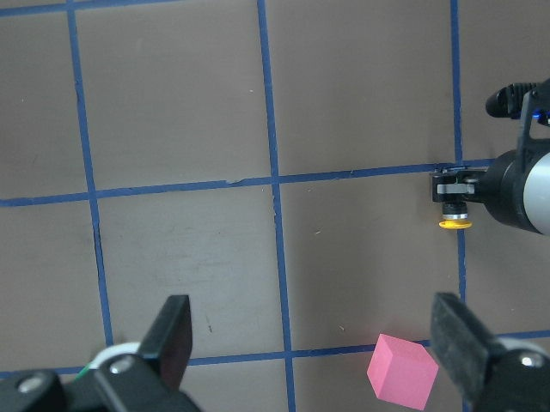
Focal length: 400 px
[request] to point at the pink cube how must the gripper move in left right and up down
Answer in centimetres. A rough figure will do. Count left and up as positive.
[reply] -12, -22
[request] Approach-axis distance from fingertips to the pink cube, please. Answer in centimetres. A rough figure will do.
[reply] 28
